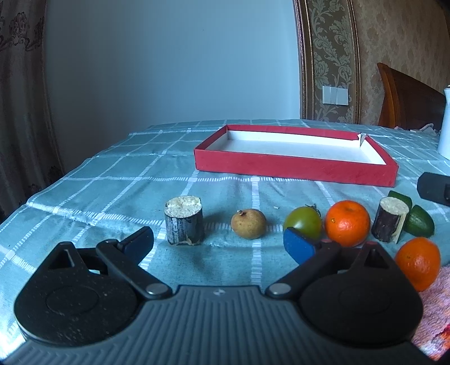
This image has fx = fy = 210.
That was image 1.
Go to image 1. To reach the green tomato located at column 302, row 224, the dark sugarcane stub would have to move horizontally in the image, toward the right.
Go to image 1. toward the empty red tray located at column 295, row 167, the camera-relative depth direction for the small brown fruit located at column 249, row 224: farther
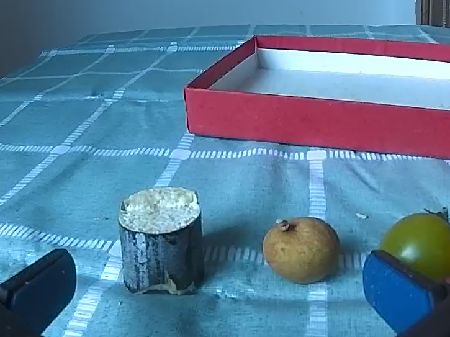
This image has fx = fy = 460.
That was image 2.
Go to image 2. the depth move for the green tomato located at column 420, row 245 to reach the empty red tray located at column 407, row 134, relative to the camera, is farther
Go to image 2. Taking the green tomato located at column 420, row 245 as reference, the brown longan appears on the left side in the photo.
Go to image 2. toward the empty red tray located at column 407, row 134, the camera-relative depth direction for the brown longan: farther
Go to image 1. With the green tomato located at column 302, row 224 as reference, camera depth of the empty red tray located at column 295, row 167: farther.
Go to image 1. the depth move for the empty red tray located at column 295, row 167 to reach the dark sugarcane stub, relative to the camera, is closer
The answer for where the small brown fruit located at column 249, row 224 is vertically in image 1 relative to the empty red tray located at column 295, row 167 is down.
